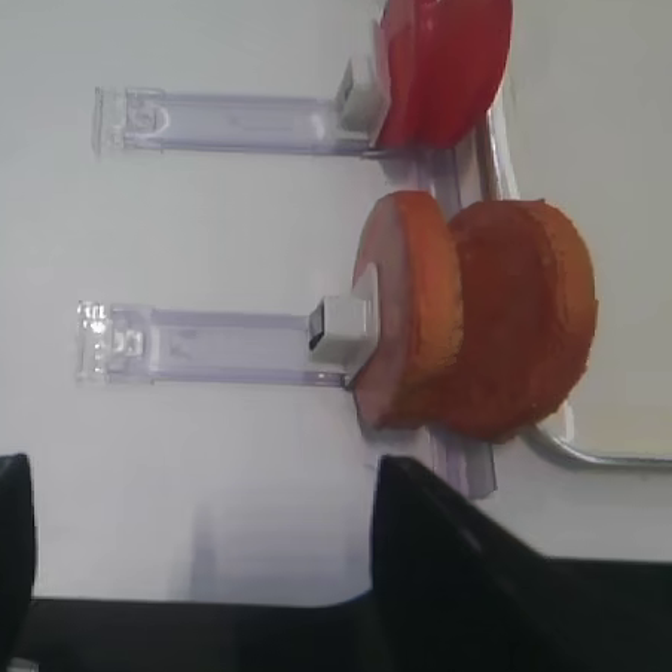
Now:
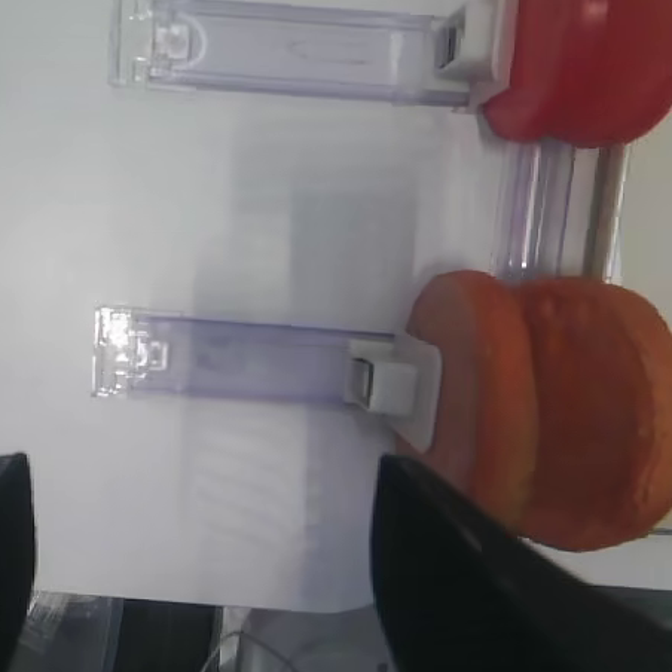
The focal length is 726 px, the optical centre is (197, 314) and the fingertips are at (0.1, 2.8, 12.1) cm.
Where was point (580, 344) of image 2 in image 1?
[490, 243]
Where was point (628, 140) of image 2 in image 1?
[483, 115]
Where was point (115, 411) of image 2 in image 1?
[99, 399]
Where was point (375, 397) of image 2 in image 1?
[327, 326]
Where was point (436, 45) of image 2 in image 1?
[337, 107]
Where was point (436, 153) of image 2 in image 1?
[351, 186]
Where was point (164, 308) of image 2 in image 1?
[137, 303]
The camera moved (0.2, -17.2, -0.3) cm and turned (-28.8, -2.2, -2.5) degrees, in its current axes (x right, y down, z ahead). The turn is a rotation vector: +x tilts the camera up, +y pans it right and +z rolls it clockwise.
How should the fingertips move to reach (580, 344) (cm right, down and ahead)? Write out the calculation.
Same point in image 1: (490, 243)
Lens distortion: small
With the camera's turn undone = (490, 243) rotated by (28.8, 2.2, 2.5) degrees = (600, -170)
Shift in y = -170 - 344 = -514 px
Pixels from centre = -170 - 314 = -484 px
Depth = (focal length * move down - pixels from centre * move ahead) / shift = (726 * (-17.2) - (-484) * (-0.3)) / (-514) = (-12487.2 - 145.2) / (-514) = -12632.4 / (-514) = 24.6 cm
Right of the camera = (x - centre x) * depth / focal length = (580 - 197) * 24.6 / 726 = 13.0 cm
Down from the camera = (y - centre y) * depth / focal length = (344 - 314) * 24.6 / 726 = 1.0 cm
From the fingertips = (right, down, depth) - fingertips = (13.0, 1.0, 24.6) - (0.1, 2.8, 12.1) = (12.9, -1.8, 12.5) cm
Between the fingers? no
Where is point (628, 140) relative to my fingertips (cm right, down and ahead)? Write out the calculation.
Same point in image 1: (483, 115)
Lens distortion: small
With the camera's turn undone = (483, 115) rotated by (28.8, 2.2, 2.5) degrees = (642, -380)
Shift in y = -380 - 140 = -520 px
Pixels from centre = -380 - 314 = -694 px
Depth = (focal length * move down - pixels from centre * move ahead) / shift = (726 * (-17.2) - (-694) * (-0.3)) / (-520) = (-12487.2 - 208.2) / (-520) = -12695.4 / (-520) = 24.4 cm
Right of the camera: about 14.3 cm
Down from the camera: about -5.8 cm
From the fingertips = (right, down, depth) - fingertips = (14.3, -5.8, 24.4) - (0.1, 2.8, 12.1) = (14.2, -8.6, 12.3) cm
Between the fingers? no
